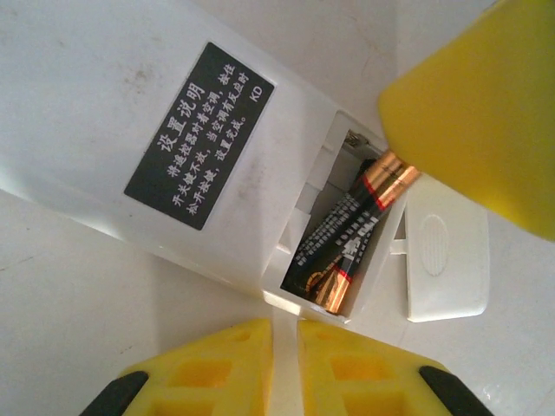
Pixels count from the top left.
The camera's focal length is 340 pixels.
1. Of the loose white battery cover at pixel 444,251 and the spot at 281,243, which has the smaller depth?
the spot at 281,243
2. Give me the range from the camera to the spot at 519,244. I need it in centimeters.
13.1cm
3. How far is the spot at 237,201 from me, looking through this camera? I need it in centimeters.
7.3cm
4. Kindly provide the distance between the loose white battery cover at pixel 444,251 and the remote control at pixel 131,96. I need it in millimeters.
100mm
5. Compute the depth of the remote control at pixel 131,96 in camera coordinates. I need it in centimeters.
6.7cm
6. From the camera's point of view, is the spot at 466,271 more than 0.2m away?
nope
